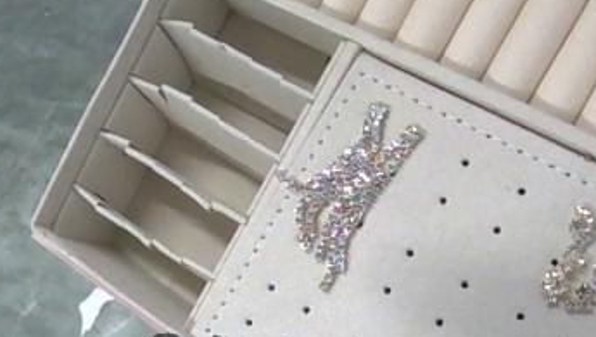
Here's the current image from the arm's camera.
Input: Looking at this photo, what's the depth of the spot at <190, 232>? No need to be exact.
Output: 25 centimeters
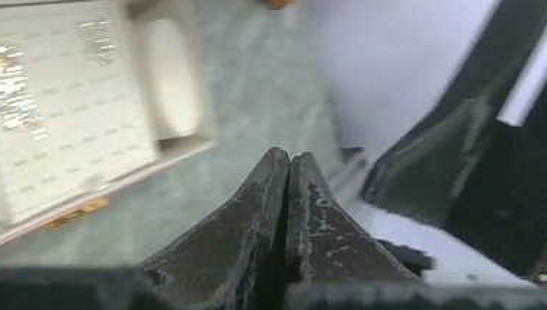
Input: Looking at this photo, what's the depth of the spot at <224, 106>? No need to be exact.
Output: 57 centimeters
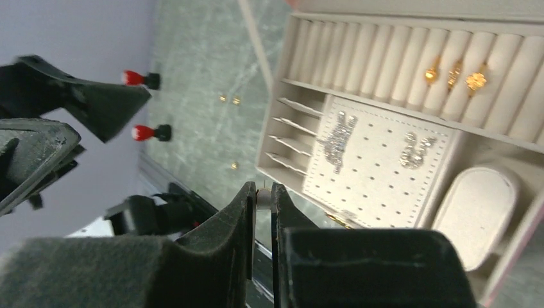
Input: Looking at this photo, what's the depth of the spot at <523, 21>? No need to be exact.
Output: 16 centimeters
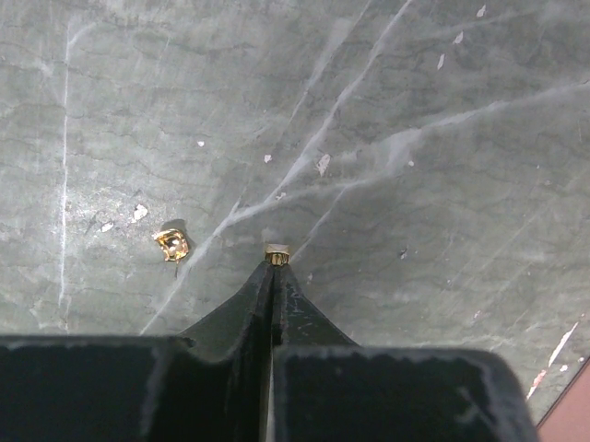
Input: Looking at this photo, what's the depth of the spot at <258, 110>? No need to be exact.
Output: 13 centimeters
